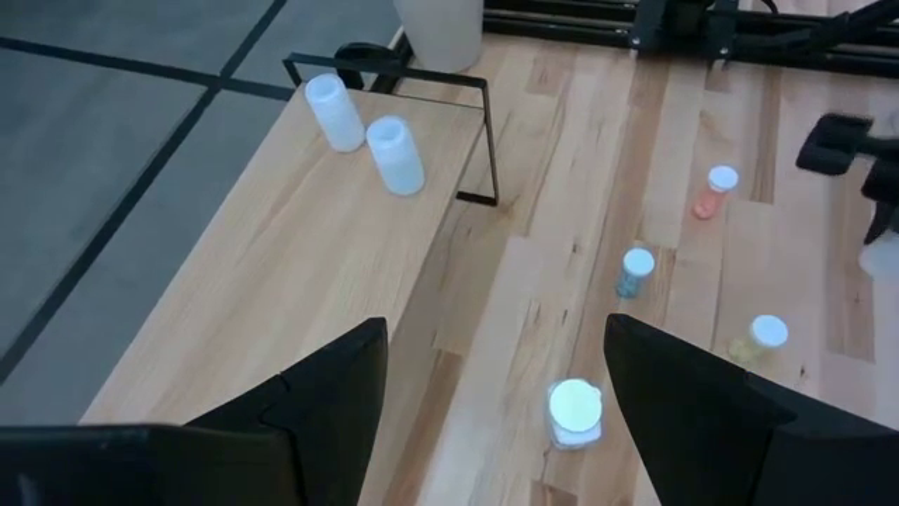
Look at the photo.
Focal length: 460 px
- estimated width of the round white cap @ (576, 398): 3.9 cm
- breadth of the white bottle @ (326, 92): 3.3 cm
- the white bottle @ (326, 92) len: 6.6 cm
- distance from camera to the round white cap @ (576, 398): 34.7 cm
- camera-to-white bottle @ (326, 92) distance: 36.1 cm
